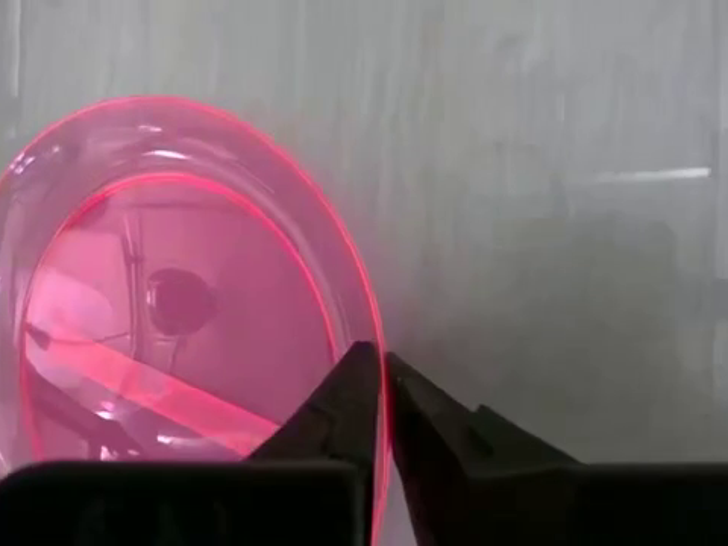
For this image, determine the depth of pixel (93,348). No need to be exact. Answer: Approx. 6 in
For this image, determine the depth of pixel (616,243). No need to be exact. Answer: Approx. 4 in
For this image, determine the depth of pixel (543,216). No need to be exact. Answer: Approx. 4 in
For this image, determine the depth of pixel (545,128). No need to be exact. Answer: Approx. 4 in
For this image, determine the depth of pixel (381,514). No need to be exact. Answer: Approx. 4 in
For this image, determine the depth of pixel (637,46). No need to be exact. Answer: Approx. 4 in
